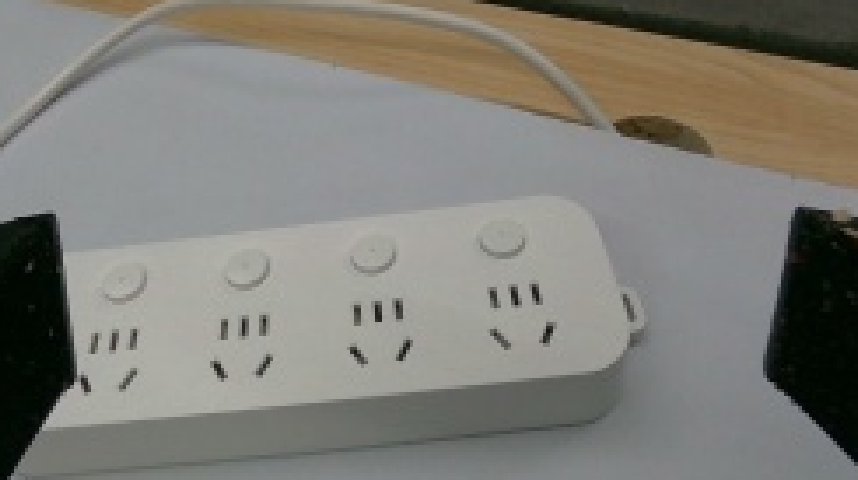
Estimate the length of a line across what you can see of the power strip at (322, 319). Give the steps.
Actual size ≈ 7.0 cm
Endpoints: (313, 227), (336, 446)
Apparent size = sqrt((336 - 313)^2 + (446 - 227)^2) = 220 px
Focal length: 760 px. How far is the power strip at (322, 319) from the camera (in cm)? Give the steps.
Depth = focal length * actual size / apparent size = 760 * 7.0 / 220 = 24.2 cm
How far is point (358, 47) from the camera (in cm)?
40.2
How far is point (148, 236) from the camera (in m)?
0.31
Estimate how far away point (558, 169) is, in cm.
30.1
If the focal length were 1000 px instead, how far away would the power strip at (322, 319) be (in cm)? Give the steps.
Depth = focal length * actual size / apparent size = 1000 * 7.0 / 220 = 31.8 cm
